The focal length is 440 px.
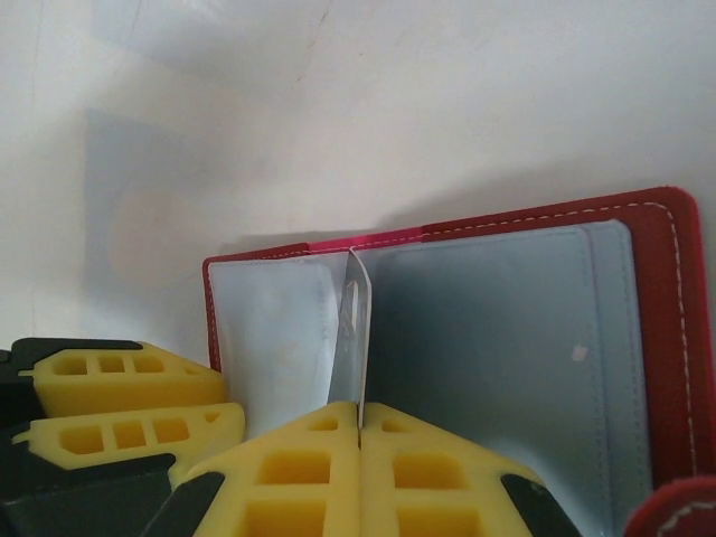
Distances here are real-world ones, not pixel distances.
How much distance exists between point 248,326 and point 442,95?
0.331ft

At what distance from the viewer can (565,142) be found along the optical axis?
3.83 inches

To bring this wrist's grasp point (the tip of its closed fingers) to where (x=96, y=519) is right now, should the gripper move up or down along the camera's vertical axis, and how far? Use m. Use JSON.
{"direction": "down", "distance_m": 0.028}

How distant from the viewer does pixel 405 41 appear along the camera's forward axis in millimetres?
126

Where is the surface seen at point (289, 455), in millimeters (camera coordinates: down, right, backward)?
(30, -11, -71)

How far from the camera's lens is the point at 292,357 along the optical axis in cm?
14.5

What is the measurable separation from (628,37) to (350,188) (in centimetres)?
7.9

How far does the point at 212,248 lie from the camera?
190mm

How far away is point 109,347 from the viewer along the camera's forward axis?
0.517 ft

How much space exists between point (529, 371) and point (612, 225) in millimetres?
36

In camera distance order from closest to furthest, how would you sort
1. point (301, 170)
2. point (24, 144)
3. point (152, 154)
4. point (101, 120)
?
point (301, 170) < point (152, 154) < point (101, 120) < point (24, 144)

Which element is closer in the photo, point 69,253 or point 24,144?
point 69,253

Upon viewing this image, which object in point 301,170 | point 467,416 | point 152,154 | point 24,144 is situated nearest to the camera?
point 467,416

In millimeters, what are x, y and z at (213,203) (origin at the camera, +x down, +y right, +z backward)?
(-28, -62, -190)

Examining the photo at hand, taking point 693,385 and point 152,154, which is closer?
point 693,385

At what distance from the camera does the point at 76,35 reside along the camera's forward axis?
1.019 feet

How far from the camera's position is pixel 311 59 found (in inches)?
5.95

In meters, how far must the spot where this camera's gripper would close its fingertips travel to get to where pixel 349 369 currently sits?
0.028

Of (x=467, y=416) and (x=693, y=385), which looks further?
(x=467, y=416)

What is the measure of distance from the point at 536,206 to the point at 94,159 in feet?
0.937

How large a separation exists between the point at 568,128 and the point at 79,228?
31.2 cm

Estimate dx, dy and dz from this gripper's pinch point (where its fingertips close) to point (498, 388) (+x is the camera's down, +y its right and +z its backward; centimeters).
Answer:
(-0.5, 3.3, -1.0)

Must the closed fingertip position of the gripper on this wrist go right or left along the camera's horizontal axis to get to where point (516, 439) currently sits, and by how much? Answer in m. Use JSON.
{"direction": "right", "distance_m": 0.036}

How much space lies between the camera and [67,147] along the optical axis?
0.320 m

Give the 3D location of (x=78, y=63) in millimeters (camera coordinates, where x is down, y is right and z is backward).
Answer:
(-145, -195, -306)

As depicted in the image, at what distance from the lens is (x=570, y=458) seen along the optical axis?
0.309ft

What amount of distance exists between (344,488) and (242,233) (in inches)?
5.16
